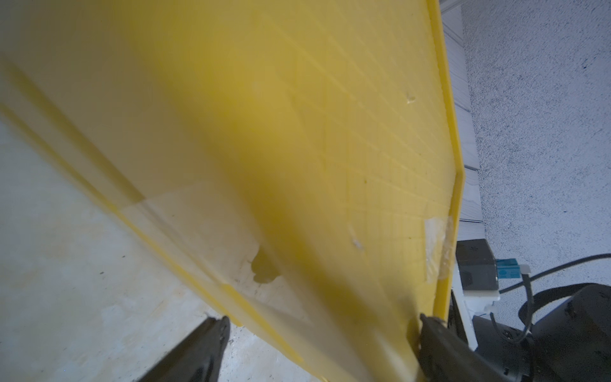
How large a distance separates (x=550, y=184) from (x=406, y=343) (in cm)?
59.0

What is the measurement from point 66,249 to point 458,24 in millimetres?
696

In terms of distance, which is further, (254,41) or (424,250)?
(424,250)

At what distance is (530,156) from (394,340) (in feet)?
1.917

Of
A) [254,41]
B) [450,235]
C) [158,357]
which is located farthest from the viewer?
[158,357]

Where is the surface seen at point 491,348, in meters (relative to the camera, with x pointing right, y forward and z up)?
(0.160, 0.187, -0.124)

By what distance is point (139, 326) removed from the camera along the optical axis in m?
0.188

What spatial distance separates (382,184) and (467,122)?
21.34 inches

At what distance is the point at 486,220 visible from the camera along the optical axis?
0.529m

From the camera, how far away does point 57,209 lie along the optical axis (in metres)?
0.157

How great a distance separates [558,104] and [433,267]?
51.3cm

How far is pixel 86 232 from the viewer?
167mm

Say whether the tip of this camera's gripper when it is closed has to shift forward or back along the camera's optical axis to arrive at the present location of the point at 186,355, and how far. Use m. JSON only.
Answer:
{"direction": "back", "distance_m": 0.028}

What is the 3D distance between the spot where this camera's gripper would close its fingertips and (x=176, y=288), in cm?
17.8

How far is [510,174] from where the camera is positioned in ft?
1.550

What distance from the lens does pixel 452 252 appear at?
15.3 cm

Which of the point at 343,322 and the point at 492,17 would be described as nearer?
the point at 343,322

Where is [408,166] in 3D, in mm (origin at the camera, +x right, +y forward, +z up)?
(45, 99, 13)

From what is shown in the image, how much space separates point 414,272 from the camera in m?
0.105

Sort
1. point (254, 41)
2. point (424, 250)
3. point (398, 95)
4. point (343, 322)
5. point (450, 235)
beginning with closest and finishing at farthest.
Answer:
point (254, 41), point (343, 322), point (398, 95), point (424, 250), point (450, 235)

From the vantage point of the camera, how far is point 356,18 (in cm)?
7.0

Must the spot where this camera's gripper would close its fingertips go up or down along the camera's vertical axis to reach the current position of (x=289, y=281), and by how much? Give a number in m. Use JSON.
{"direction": "up", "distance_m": 0.026}

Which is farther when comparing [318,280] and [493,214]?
[493,214]

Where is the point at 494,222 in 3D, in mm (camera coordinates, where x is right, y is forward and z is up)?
(450, 521, -55)

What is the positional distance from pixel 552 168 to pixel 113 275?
708 millimetres

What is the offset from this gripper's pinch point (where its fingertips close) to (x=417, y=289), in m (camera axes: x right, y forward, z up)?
(0.054, 0.013, 0.007)

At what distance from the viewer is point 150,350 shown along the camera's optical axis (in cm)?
19.3
